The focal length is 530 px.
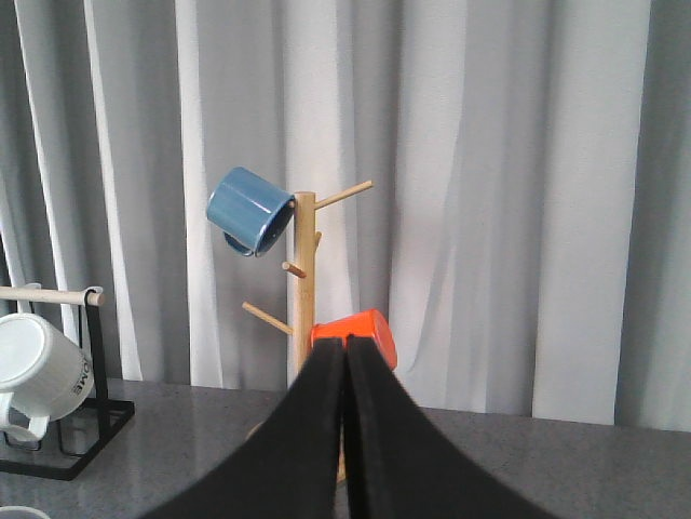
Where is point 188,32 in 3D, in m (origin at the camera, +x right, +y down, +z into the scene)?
(-0.177, -0.247, 0.619)

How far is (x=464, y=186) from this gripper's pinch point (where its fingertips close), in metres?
0.522

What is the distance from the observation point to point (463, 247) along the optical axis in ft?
2.064

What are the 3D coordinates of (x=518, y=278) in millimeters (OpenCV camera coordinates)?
(217, 39, 654)

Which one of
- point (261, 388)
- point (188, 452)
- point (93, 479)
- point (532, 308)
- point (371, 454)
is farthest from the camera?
point (261, 388)

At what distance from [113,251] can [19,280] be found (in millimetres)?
160

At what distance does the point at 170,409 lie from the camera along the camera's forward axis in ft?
2.255

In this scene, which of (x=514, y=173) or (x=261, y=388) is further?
(x=261, y=388)

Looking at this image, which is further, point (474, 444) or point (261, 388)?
point (261, 388)

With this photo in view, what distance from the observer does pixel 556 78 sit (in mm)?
579

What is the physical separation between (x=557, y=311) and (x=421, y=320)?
0.160 m

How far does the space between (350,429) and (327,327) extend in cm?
48.2

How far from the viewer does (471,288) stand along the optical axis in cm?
64.6

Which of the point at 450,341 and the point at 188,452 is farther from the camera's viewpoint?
the point at 450,341

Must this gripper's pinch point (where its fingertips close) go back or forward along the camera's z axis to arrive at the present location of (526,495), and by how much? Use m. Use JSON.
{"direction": "forward", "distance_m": 0.423}

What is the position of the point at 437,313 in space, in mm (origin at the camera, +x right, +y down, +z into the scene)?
(119, 82, 662)

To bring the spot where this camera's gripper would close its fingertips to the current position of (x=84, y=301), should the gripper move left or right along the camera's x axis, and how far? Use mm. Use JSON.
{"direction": "left", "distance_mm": 279}

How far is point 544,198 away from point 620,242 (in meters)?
0.092

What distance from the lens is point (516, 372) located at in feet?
2.253

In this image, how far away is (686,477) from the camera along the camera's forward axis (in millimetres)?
569

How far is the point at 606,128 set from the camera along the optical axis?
56.7 centimetres

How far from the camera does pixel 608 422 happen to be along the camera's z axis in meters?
0.660

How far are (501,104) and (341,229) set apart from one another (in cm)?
23.0

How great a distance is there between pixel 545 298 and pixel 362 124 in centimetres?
30.2

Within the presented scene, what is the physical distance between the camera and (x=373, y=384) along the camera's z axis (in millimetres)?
89

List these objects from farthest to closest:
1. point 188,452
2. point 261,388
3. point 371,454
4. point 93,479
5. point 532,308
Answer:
point 261,388
point 532,308
point 188,452
point 93,479
point 371,454

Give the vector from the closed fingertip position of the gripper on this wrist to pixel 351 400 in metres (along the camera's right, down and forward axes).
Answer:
(-0.001, -0.007, -0.029)
